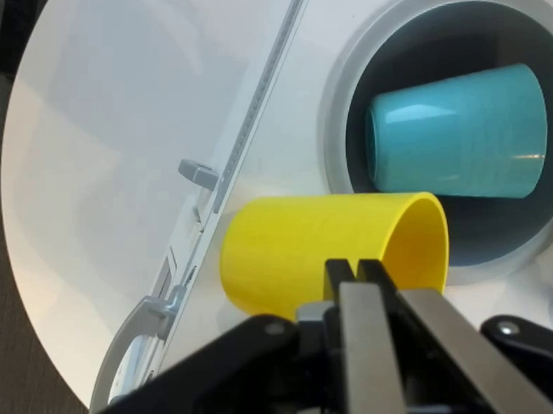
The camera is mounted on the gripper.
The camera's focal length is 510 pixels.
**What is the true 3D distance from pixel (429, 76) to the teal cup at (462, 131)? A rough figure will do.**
I'd say 49 mm.

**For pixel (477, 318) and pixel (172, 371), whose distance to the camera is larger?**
My answer is pixel (477, 318).

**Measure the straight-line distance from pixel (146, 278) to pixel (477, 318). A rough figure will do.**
Straight line: 481 mm.

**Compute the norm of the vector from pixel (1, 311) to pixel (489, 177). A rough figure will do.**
~1383 mm

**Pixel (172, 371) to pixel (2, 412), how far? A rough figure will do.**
I'd say 1558 mm.

